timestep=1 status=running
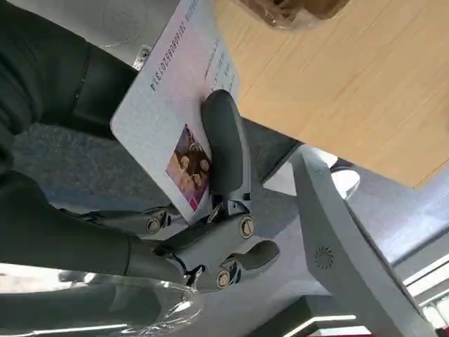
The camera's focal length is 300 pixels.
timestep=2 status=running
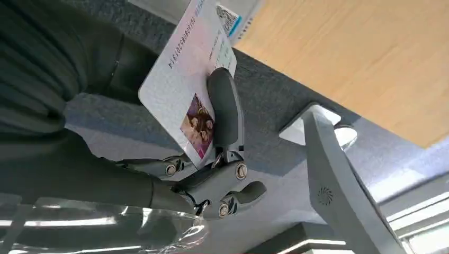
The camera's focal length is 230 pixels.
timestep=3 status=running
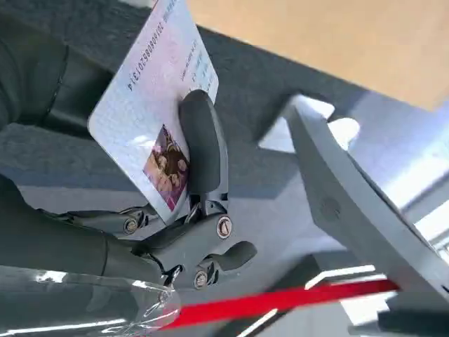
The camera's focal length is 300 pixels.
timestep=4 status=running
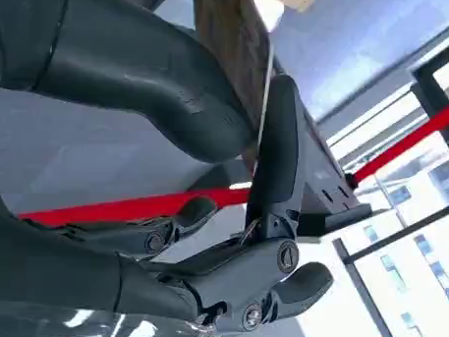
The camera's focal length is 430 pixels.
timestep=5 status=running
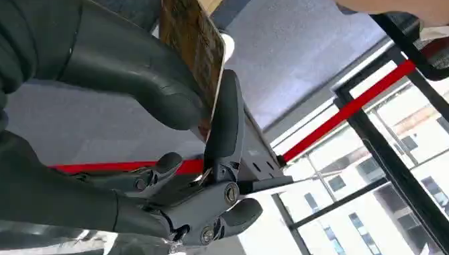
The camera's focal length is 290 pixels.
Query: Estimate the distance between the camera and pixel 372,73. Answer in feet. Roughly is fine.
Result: 11 ft
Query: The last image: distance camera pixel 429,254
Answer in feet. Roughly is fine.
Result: 10 ft
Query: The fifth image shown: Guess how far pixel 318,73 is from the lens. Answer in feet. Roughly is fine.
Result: 10 ft
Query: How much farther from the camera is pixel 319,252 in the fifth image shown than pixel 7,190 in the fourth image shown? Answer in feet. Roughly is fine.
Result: 4 ft
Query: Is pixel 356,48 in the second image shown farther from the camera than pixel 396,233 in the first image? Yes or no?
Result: no
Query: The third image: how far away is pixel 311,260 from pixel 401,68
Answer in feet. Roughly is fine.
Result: 10 ft
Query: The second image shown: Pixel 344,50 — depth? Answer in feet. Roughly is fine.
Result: 1 ft
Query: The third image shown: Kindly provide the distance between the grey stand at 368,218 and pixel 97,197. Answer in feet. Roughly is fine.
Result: 4 ft
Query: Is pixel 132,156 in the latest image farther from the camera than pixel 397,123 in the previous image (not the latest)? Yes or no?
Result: no
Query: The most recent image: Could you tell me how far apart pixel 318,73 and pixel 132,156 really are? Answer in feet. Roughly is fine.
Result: 7 ft
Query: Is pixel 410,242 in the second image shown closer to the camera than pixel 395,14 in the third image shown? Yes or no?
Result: no
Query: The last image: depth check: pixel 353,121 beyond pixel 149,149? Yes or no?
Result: yes
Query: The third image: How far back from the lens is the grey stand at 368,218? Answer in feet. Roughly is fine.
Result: 4 ft
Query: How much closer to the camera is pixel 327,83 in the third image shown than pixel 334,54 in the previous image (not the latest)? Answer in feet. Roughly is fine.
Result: 4 ft
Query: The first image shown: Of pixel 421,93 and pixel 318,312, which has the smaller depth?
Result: pixel 421,93
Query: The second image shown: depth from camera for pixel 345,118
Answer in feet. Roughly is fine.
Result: 5 ft
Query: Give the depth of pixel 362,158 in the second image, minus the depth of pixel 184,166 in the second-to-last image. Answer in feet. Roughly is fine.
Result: -4 ft
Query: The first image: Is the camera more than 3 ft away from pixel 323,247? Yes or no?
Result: yes
